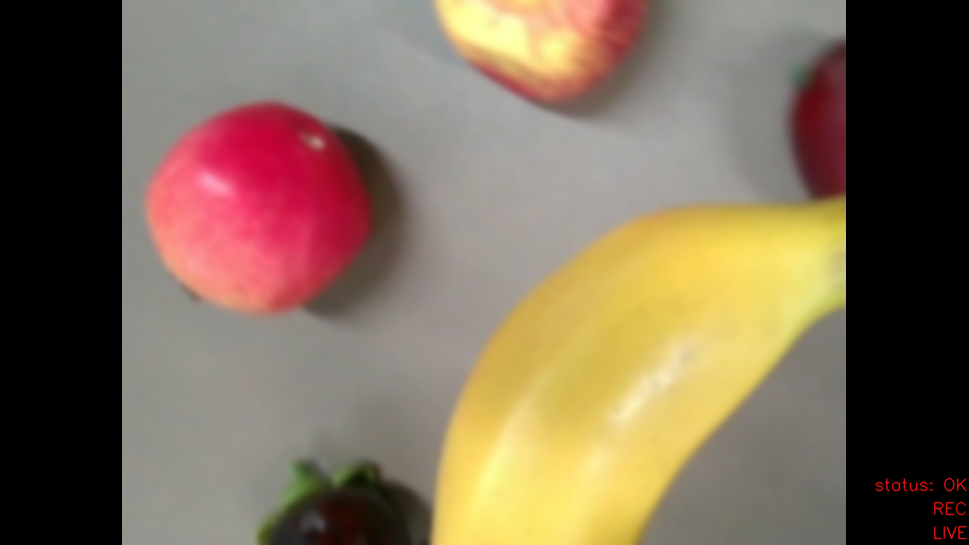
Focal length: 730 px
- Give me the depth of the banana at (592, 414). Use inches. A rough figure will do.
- Estimated at 4 inches.
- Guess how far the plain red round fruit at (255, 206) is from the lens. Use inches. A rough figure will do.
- Roughly 10 inches.
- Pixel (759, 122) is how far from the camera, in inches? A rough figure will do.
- I'd estimate 11 inches.
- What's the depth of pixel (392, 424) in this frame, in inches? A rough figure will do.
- It's about 13 inches away.
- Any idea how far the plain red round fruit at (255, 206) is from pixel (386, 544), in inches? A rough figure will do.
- Approximately 6 inches.
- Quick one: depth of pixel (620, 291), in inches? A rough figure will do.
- Looks like 5 inches.
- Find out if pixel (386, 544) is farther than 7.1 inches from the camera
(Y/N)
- Y
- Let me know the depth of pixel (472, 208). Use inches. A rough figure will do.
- About 12 inches.
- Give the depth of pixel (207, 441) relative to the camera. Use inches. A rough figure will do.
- The camera is 14 inches from pixel (207, 441).
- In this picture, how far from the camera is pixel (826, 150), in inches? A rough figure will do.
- I'd estimate 9 inches.
